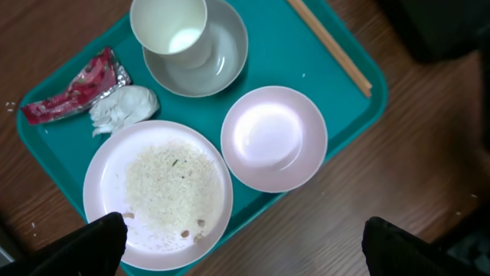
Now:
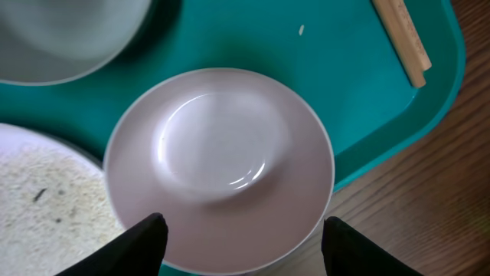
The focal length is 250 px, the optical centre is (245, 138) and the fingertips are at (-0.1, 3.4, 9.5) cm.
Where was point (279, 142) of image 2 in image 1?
[298, 131]
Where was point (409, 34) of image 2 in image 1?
[357, 73]
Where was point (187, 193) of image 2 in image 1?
[250, 163]
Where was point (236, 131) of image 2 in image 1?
[275, 128]
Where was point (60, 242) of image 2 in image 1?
[183, 190]
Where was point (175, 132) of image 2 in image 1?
[245, 129]
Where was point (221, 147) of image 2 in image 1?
[268, 137]
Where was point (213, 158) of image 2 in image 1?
[264, 143]
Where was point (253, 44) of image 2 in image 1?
[281, 82]
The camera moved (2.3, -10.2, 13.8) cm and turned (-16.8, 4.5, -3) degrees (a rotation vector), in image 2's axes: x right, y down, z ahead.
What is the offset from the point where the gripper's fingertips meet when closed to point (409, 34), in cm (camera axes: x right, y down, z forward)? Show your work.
In image 1: (357, 73)
Lens distortion: small
Without the rotation = (357, 73) rotated by (16.8, -4.5, 3) degrees = (352, -4)
Parallax in x = 352 - 409 = -57 px
Pixels from centre = 352 - 245 = 107 px
Depth = (focal length * move right - pixels from centre * move ahead) / parallax = (250 * 2.3 - 107 * 13.8) / (-57) = (575 - 1476.6) / (-57) = -901.6 / (-57) = 15.8 cm
Right of the camera ~ 10.5 cm
Down from the camera ~ -6.7 cm
Offset = (right, down, depth) - fingertips = (10.5, -6.7, 15.8) - (-0.1, 3.4, 9.5) = (10.6, -10.1, 6.3) cm
Between the fingers? no
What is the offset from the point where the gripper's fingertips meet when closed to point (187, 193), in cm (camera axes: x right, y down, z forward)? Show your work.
In image 1: (250, 163)
Lens distortion: small
Without the rotation = (250, 163) rotated by (16.8, -4.5, 3) degrees = (231, 89)
Parallax in y = 89 - 193 = -104 px
Pixels from centre = 89 - 138 = -49 px
Depth = (focal length * move down - pixels from centre * move ahead) / parallax = (250 * (-10.2) - (-49) * 13.8) / (-104) = (-2550 - (-676.2)) / (-104) = -1873.8 / (-104) = 18.0 cm
Right of the camera = (x - centre x) * depth / focal length = (187 - 245) * 18.0 / 250 = -4.2 cm
Down from the camera = (y - centre y) * depth / focal length = (193 - 138) * 18.0 / 250 = 4.0 cm
Offset = (right, down, depth) - fingertips = (-4.2, 4.0, 18.0) - (-0.1, 3.4, 9.5) = (-4.1, 0.6, 8.5) cm
Between the fingers? no
